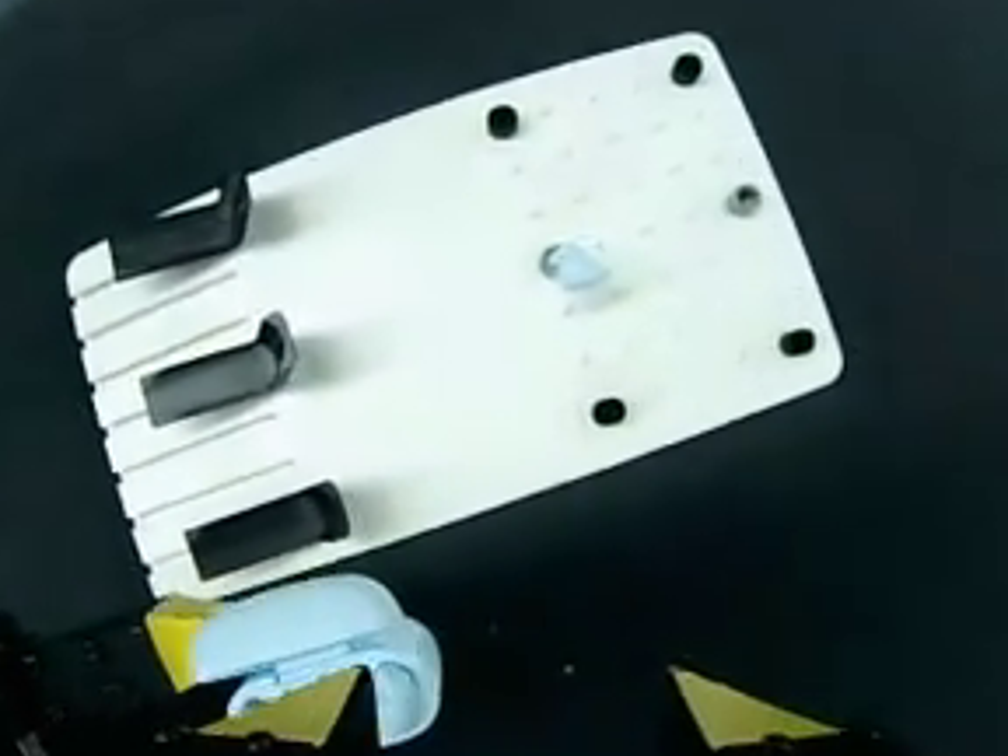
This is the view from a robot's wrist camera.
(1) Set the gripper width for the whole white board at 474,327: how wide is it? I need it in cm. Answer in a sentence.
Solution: In reality, the whole white board at 474,327 is 16.0 cm wide.
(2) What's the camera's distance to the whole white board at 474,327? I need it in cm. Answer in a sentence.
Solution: From where the picture was taken, the whole white board at 474,327 is about 27.9 cm away.
